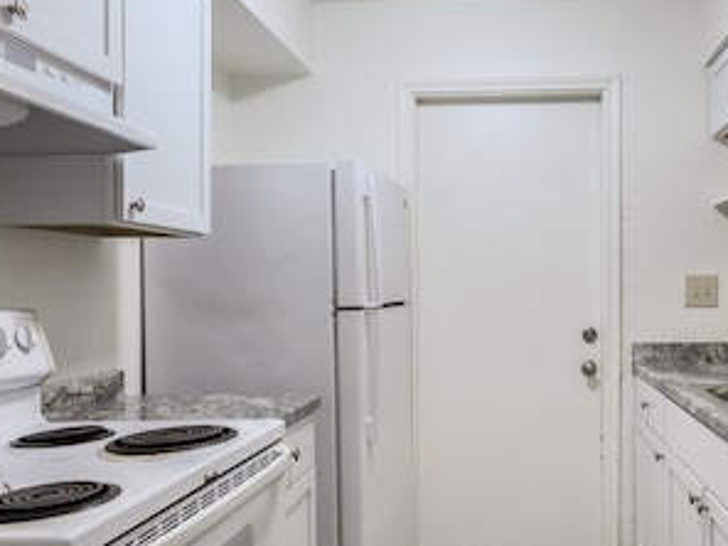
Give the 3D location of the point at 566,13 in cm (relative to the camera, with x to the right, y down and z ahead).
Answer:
(84, -106, 274)

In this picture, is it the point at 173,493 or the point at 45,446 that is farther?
the point at 45,446

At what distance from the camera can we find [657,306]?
261cm

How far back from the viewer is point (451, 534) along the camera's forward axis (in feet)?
9.27

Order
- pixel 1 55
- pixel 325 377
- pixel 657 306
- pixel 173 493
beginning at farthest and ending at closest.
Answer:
pixel 657 306, pixel 325 377, pixel 1 55, pixel 173 493

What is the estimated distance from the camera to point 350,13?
115 inches

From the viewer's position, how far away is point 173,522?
3.47 ft

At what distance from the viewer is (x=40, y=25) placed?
1369 millimetres

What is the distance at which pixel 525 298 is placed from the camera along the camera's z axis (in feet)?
9.17

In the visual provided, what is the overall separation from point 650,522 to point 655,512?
116 mm

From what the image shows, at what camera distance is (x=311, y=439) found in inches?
78.9

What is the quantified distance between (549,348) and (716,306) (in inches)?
27.0

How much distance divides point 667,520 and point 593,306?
975mm

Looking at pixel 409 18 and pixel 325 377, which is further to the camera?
pixel 409 18

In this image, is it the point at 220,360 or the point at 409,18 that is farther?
the point at 409,18

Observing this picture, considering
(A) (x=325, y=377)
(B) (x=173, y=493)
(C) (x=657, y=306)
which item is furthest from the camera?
(C) (x=657, y=306)

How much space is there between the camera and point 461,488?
2821 mm

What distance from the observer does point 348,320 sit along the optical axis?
6.89 ft

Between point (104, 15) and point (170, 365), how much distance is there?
3.47 ft

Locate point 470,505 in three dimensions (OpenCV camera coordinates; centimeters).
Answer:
(46, 98, 281)

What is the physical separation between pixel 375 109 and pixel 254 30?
607 mm

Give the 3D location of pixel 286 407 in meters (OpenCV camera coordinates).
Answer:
(-0.19, 0.36, 1.86)

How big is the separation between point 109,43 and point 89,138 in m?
0.24
